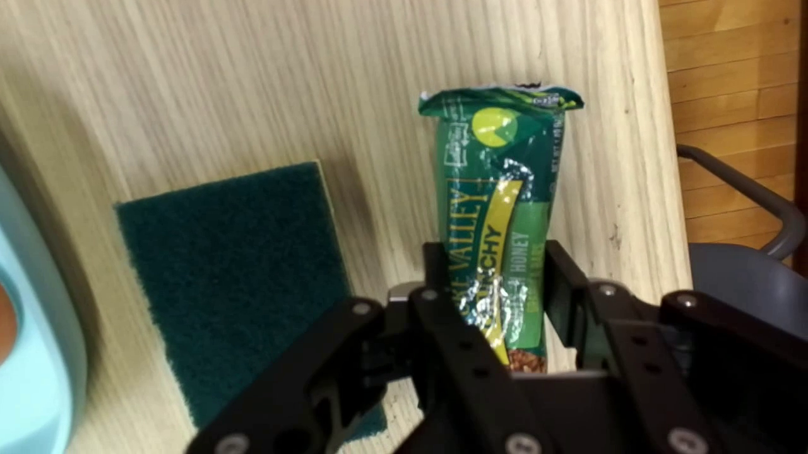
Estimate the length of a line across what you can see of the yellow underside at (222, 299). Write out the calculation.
Physical span ≈ 7.0 cm
Endpoints: (153, 318), (344, 268)
Span in pixels = √((344 − 153)² + (318 − 268)²) = 197 px
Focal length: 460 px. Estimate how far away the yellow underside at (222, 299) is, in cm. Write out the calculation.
Depth = focal length × physical span ÷ span in pixels = 460 × 7.0 ÷ 197 = 16.3 cm
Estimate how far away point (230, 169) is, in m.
0.17
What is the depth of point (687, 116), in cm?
92.8
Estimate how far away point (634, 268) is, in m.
0.19
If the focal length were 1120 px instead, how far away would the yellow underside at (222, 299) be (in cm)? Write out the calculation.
Depth = focal length × physical span ÷ span in pixels = 1120 × 7.0 ÷ 197 = 39.8 cm
